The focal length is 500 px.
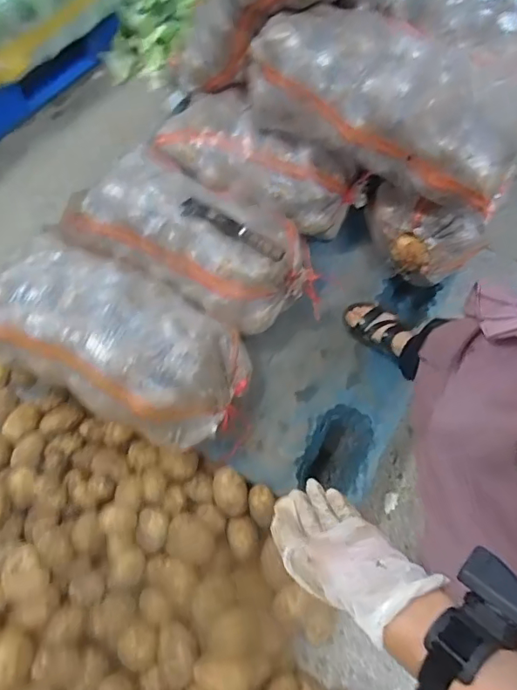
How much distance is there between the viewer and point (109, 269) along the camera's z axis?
1069mm

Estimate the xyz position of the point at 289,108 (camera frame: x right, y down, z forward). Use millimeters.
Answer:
(66, -513, 1045)

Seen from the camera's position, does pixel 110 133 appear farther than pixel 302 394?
Yes

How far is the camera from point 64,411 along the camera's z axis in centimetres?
124.4

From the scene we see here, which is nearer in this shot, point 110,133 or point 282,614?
point 282,614

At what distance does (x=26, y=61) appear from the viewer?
152.6cm

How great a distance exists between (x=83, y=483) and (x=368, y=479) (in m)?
0.606

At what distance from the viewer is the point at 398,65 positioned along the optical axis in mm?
892

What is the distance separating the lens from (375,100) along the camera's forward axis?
920 millimetres

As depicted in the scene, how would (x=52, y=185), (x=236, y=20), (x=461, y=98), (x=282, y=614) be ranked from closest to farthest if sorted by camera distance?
1. (x=461, y=98)
2. (x=282, y=614)
3. (x=236, y=20)
4. (x=52, y=185)

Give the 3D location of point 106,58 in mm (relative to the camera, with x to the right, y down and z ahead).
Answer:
(-538, -1021, 1709)

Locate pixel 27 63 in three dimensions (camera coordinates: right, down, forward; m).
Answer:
(-0.735, -0.898, 1.534)

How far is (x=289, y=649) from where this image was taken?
104.9 centimetres

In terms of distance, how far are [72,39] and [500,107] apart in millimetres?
1417

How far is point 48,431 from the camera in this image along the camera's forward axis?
4.068 ft

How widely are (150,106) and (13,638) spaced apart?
62.59 inches

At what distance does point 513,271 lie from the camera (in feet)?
4.875

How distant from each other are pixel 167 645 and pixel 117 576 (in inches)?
6.39

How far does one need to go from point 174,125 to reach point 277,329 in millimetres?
607

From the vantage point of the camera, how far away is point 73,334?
968mm

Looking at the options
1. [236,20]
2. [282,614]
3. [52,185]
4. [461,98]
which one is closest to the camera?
[461,98]

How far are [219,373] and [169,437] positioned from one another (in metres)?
0.161

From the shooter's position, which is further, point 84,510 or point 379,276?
point 379,276
